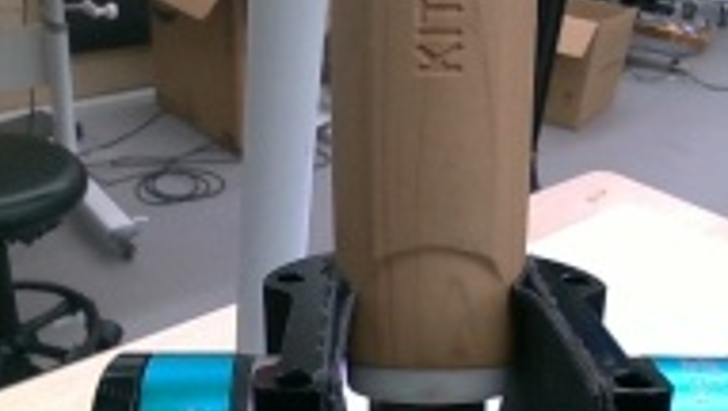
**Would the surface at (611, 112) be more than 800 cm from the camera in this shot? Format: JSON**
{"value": false}

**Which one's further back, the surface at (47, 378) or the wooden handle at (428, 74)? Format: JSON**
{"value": "surface at (47, 378)"}

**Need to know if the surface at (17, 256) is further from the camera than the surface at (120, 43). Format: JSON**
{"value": false}

